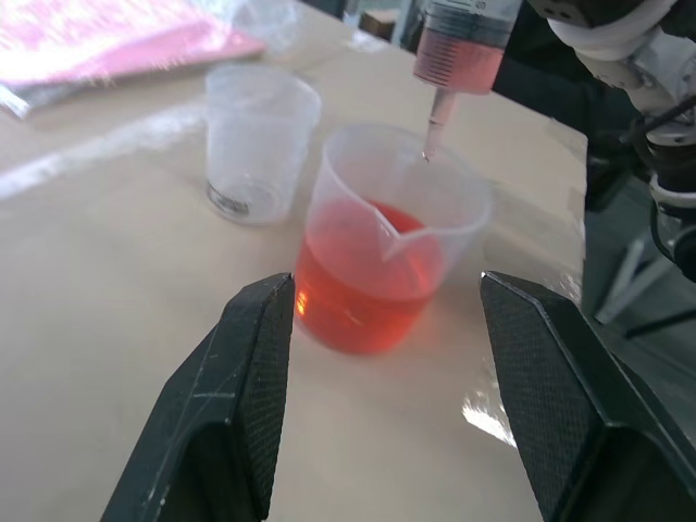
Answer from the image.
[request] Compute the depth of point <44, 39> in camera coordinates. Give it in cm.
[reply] about 35.7 cm
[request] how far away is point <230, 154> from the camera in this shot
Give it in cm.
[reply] about 27.9 cm
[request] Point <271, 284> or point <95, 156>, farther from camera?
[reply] point <95, 156>
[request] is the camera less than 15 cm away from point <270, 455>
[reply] yes
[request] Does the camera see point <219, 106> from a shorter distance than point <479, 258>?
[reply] yes
